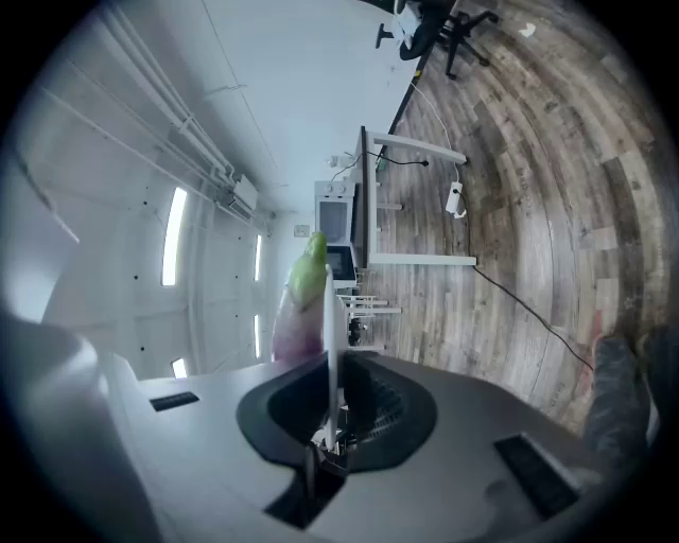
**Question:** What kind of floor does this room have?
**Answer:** Wood-look planks

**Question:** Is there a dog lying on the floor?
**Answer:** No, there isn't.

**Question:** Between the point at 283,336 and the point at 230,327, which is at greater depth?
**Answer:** The point at 230,327.

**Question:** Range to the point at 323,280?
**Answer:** 0.11 m.

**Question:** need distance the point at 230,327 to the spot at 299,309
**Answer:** 4.55 m.

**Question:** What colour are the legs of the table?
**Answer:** The table's legs are white.

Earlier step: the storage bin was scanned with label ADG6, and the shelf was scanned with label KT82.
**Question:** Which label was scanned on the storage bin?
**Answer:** ADG6

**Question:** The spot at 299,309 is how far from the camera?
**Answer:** 0.10 m.

